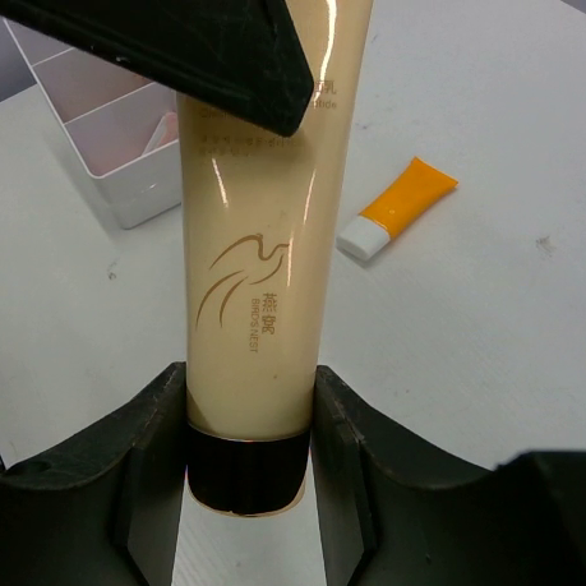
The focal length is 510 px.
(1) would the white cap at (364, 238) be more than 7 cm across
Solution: No.
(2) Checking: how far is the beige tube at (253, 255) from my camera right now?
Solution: ~11.1 cm.
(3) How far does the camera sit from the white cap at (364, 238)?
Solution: ~39.9 cm.
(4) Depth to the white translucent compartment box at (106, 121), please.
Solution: ~40.4 cm.
